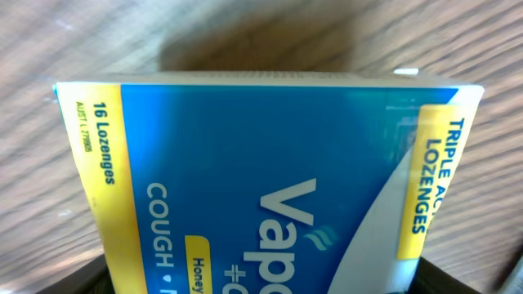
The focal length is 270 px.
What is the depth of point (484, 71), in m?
0.10
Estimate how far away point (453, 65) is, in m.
0.10
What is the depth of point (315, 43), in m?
0.09
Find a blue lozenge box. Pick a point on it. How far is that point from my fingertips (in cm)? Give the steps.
Where the fingertips would meet: pixel (258, 243), depth ≈ 9.5 cm
Blue lozenge box: pixel (261, 188), depth ≈ 5.5 cm
Forward = object depth - fingertip depth = 5.5 - 9.5 = -4.0 cm
Right of the fingertips ≈ 0.1 cm
Down from the fingertips ≈ -2.6 cm
Straight-line distance = sqrt(forward^2 + right^2 + down^2) = sqrt((-4.0)^2 + 0.1^2 + (-2.6)^2) = 4.8 cm
